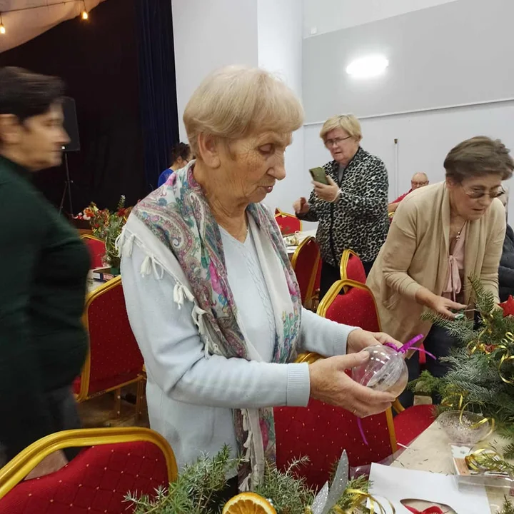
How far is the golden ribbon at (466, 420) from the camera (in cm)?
114.4
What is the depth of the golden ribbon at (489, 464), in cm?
95.0
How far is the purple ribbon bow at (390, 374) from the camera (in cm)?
105.0
